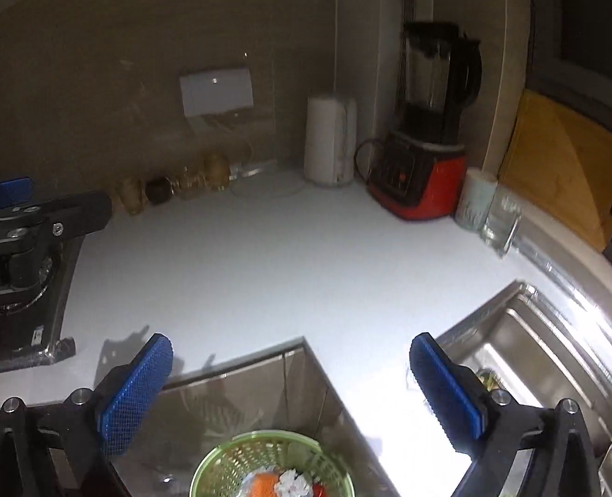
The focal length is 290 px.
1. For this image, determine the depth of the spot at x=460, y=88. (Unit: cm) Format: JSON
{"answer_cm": 48.1}
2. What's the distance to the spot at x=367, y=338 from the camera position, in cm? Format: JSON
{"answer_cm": 40.4}
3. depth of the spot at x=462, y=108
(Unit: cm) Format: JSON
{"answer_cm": 50.0}
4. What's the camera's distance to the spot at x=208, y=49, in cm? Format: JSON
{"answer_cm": 57.6}
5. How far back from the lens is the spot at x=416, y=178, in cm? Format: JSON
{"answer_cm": 60.0}
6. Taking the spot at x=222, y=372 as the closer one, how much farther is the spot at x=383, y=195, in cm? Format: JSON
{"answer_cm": 29.1}
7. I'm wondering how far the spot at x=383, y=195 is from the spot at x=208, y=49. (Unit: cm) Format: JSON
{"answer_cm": 58.3}
